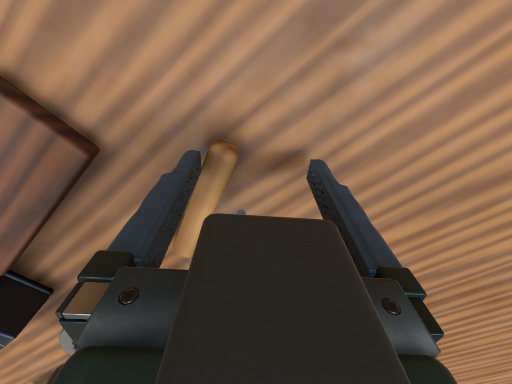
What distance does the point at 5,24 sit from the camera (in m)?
0.140

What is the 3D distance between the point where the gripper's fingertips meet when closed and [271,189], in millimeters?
47

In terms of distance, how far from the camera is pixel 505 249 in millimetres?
253

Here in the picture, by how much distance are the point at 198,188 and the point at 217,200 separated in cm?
1.9

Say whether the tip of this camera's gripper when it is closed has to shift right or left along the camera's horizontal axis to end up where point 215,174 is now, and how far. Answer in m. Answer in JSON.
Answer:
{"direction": "left", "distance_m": 0.031}

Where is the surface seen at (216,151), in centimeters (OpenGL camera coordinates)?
(-2.9, 3.0, -16.3)

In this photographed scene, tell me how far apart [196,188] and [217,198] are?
1.9cm

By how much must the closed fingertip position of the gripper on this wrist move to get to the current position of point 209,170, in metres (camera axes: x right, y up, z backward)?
(-0.035, -0.004, -0.003)

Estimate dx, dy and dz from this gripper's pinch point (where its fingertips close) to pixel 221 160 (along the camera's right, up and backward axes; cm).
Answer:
(-2.5, 0.3, 0.2)

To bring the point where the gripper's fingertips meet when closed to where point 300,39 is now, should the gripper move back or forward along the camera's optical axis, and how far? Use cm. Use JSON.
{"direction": "back", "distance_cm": 2.2}

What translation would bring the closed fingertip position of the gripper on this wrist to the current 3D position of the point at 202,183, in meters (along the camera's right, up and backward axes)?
(-0.042, -0.014, -0.010)

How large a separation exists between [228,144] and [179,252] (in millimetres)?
121

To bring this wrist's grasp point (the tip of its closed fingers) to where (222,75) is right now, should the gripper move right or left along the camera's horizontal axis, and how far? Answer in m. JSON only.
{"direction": "left", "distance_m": 0.023}

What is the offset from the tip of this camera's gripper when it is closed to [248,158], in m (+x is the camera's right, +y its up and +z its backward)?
(-0.006, 0.009, -0.023)

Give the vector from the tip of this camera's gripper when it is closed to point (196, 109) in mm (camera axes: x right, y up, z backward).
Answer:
(-45, 43, -1)

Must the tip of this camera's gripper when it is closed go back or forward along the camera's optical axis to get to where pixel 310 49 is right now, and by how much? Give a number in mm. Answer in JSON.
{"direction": "back", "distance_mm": 19}

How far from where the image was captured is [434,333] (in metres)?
0.064

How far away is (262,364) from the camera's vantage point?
27mm

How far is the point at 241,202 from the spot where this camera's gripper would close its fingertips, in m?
0.059

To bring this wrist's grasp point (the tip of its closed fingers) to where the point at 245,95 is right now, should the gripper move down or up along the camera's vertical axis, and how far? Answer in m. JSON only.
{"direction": "up", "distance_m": 0.051}
